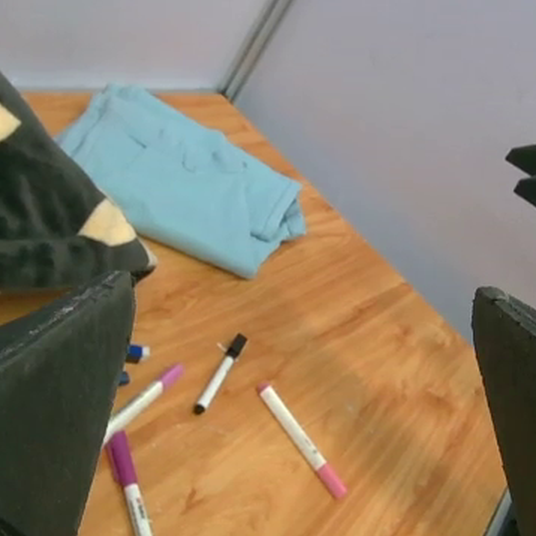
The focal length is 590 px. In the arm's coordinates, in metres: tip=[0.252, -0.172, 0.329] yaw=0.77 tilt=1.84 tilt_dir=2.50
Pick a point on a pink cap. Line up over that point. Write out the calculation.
Pink cap: at (331, 482)
Spot straight below the gripper: below the image
Gap right in the image ≈ 0.207 m
Gap up in the image ≈ 0.199 m
Image right, in the arm's axes = (cos(yaw), sin(yaw)) = (cos(0.77), sin(0.77)) = (0.718, 0.696)
Image up, in the arm's axes = (-sin(yaw), cos(yaw)) = (-0.696, 0.718)
Move = gap right × image right + gap up × image up = 0.207 × (0.718, 0.696) + 0.199 × (-0.696, 0.718) = (0.010, 0.287) m
Target = tip + move = (0.252, -0.172) + (0.010, 0.287) = (0.262, 0.115) m
Length of the move = √(0.010² + 0.287²) = 0.287 m
Lined up already (within 0.02 m)? 0.287 ≥ 0.02, so no
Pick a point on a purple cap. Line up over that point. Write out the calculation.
Purple cap: at (122, 458)
Spot straight below the gripper: below the image
Gap right in the image ≈ 0.022 m
Gap up in the image ≈ 0.150 m
Image right, in the arm's axes = (cos(yaw), sin(yaw)) = (cos(0.77), sin(0.77)) = (0.718, 0.696)
Image up, in the arm's axes = (-sin(yaw), cos(yaw)) = (-0.696, 0.718)
Move = gap right × image right + gap up × image up = 0.022 × (0.718, 0.696) + 0.150 × (-0.696, 0.718) = (-0.089, 0.123) m
Target = tip + move = (0.252, -0.172) + (-0.089, 0.123) = (0.163, -0.049) m
Length of the move = √((-0.089)² + 0.123²) = 0.152 m
Lined up already (within 0.02 m)? 0.152 ≥ 0.02, so no
